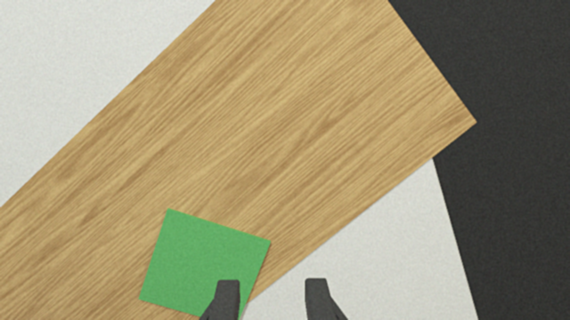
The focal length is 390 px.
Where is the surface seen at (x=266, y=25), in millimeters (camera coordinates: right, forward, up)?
(-14, 311, 106)

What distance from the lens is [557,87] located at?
100.0 cm

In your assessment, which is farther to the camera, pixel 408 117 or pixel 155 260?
pixel 155 260

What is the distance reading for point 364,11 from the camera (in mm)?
311

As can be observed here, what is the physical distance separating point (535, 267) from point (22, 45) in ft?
4.31

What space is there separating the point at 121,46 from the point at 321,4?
0.16 m

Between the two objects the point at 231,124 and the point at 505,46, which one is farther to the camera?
the point at 505,46

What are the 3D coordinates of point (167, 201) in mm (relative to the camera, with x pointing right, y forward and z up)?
(-103, 348, -37)

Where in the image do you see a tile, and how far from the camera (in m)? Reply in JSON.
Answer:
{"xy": [199, 262], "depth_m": 0.362}

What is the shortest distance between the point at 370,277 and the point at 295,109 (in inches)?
7.09

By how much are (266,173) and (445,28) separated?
0.80 m

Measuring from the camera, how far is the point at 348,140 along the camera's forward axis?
1.115ft

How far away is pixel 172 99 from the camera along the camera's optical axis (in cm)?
32.4

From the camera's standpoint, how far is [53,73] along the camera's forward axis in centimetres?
31.6

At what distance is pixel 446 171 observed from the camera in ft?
3.44

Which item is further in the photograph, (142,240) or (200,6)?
(142,240)

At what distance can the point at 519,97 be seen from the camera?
100.3 centimetres

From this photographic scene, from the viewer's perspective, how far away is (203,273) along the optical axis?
365 mm
